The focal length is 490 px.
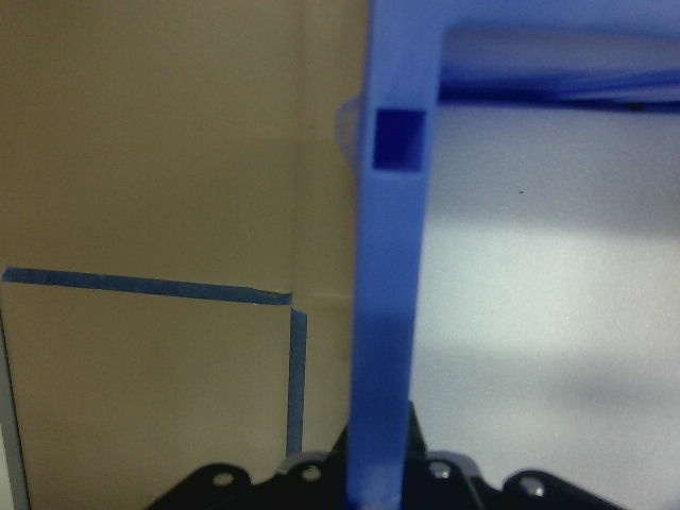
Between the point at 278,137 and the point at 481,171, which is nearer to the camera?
the point at 481,171

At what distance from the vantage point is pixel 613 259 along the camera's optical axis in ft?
0.737

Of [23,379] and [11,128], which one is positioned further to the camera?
[23,379]

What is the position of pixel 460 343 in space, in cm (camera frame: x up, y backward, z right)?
(-4.3, -23.8, 5.6)

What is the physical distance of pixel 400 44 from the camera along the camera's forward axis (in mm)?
72

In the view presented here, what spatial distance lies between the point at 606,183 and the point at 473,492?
0.163 m

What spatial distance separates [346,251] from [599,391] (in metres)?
0.150

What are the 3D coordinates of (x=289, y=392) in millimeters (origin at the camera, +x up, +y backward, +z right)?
(-89, -315, -35)

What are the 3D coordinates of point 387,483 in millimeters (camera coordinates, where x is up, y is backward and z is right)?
(-48, -103, 9)

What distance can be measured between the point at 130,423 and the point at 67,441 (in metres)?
0.049

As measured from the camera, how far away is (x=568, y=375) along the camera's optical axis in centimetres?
24.1

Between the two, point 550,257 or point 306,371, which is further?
point 306,371

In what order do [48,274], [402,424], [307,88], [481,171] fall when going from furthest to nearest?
1. [48,274]
2. [307,88]
3. [481,171]
4. [402,424]

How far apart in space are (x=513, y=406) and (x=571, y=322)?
5.1 cm

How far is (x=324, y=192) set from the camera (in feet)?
0.916

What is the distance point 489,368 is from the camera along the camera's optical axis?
241 millimetres

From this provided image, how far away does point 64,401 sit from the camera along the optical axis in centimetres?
32.6

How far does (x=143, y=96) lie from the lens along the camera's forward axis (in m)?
0.270

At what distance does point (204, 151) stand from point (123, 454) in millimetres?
216

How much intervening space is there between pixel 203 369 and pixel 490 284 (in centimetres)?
18.9

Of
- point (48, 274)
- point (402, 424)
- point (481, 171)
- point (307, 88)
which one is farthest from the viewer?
point (48, 274)

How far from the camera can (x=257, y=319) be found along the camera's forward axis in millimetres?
302

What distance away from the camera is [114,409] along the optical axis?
326 mm
